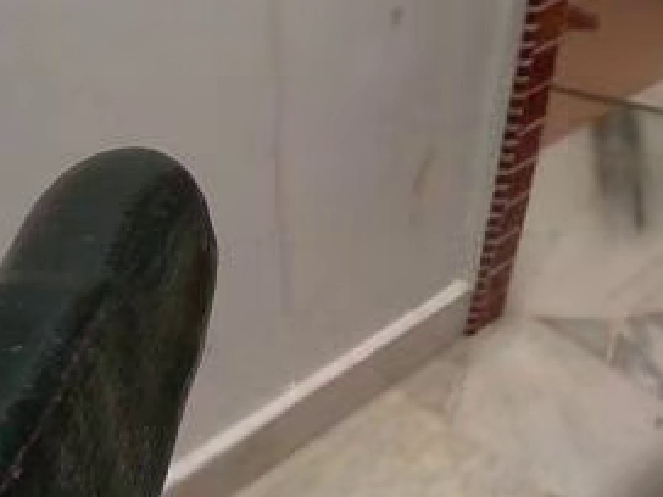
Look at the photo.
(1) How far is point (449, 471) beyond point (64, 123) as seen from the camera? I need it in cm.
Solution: 39.7 cm
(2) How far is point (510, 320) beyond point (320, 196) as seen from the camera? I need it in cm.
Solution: 33.4 cm
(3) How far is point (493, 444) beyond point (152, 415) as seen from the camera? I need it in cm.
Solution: 99.2 cm
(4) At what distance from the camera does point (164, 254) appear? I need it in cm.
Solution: 8.7 cm
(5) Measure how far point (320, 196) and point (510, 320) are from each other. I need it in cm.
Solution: 42.9 cm
